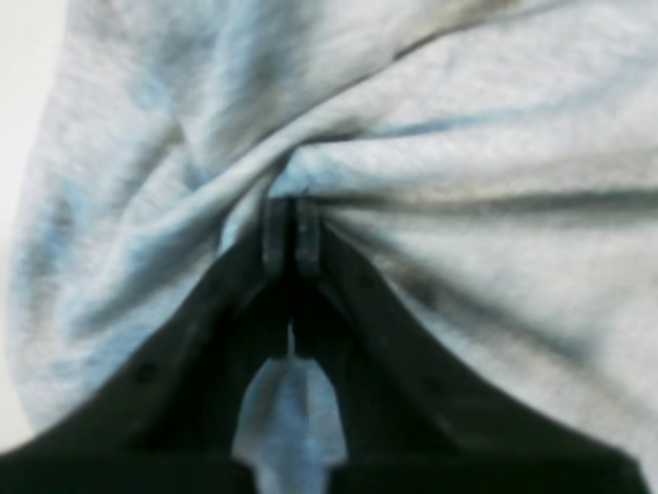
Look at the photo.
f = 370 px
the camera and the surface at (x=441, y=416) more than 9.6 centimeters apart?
No
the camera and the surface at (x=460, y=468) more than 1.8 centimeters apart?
Yes
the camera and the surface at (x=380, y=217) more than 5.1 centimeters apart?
Yes
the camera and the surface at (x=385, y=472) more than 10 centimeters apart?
No
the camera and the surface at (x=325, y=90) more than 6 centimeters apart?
Yes
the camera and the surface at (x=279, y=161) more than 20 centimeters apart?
No
